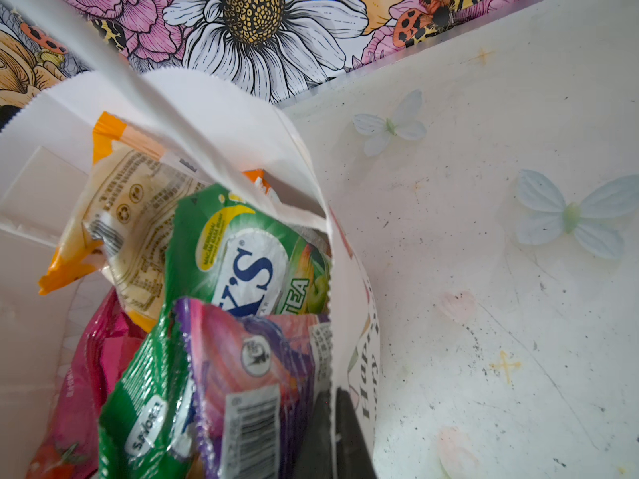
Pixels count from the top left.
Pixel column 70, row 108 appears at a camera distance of 16.8cm.
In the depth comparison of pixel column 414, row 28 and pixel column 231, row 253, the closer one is pixel column 231, row 253.
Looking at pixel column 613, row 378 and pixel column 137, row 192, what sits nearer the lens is pixel column 137, row 192.
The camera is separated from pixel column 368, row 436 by 11.0cm.
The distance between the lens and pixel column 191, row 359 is 7.6cm.
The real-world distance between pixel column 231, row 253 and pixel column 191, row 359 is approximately 5.6cm.
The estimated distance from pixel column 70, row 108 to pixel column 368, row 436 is 23.1cm.
